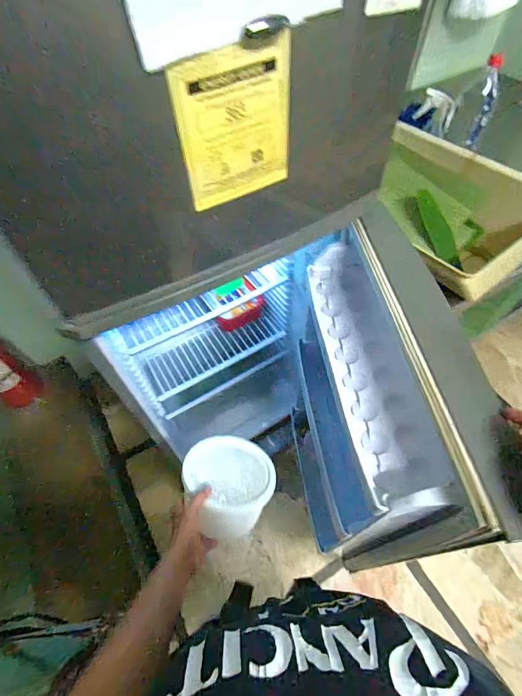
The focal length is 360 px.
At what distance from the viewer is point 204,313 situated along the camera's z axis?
0.893 m

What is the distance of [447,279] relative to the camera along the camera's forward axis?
664 millimetres

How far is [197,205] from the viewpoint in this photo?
1.321ft

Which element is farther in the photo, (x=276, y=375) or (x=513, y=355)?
(x=513, y=355)

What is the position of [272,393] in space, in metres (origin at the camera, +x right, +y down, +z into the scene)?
(0.040, 0.165, 1.301)

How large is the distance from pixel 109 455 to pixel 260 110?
58.8 centimetres

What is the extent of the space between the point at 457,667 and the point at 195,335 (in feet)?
3.275

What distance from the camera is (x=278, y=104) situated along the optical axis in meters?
0.369

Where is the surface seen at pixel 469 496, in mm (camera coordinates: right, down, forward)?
(214, 153, 368)

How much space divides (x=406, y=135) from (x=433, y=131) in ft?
0.488

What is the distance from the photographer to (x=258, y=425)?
1.299m

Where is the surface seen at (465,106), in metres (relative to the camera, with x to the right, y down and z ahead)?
(0.529, -0.625, 0.934)

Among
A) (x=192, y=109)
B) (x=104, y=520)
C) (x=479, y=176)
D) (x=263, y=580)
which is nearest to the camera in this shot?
(x=192, y=109)

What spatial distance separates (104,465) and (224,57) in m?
0.619

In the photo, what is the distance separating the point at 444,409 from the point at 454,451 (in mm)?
49

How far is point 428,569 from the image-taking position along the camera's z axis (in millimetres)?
1241

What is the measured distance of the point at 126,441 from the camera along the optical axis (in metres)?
0.692

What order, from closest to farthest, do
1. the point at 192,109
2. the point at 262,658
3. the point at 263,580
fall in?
the point at 262,658 → the point at 192,109 → the point at 263,580

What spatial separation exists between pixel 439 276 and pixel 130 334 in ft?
2.230

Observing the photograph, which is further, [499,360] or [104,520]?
[499,360]

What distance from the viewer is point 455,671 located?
224mm

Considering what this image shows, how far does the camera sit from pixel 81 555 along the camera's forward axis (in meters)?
0.554
